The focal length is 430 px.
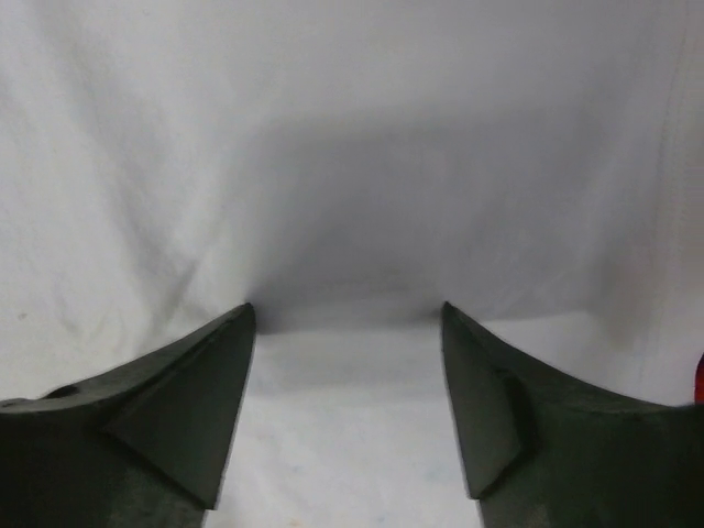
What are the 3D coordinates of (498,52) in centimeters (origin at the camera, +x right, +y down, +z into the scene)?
(3.7, -5.7, 11.6)

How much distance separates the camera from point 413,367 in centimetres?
16.3

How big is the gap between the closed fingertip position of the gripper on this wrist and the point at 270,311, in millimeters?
26

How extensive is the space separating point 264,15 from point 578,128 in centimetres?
9.3

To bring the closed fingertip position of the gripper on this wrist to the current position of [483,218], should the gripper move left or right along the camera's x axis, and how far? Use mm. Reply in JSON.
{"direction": "right", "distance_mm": 44}

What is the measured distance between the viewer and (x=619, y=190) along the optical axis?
0.135 metres

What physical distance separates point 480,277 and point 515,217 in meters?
0.023

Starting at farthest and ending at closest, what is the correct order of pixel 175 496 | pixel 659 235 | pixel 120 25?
pixel 659 235, pixel 120 25, pixel 175 496

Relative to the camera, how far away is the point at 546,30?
0.373 ft

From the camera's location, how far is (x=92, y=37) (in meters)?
0.110

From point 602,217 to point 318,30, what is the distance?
0.104m

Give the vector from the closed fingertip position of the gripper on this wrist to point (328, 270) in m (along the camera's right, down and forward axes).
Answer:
(-0.006, -0.016, -0.006)

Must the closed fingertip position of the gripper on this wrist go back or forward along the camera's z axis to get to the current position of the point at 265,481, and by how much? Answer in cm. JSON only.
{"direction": "forward", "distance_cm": 3.8}

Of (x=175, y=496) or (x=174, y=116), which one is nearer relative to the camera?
(x=175, y=496)

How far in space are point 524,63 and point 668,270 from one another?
0.294ft

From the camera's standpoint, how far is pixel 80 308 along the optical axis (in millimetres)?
145

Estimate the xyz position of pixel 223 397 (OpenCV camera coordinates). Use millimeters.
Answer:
(-37, 37, 116)

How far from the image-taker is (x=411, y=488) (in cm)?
19.4

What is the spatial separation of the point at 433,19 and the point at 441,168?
0.131 ft

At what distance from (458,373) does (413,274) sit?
1.52 inches

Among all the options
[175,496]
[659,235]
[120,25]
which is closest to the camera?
[175,496]

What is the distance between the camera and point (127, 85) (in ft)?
0.378

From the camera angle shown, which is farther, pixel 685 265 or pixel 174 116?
pixel 685 265

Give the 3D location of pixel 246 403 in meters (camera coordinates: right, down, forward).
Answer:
(-0.044, 0.055, 0.167)

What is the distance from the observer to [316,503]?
196 millimetres

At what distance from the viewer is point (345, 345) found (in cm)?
15.7

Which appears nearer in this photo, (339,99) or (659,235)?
(339,99)
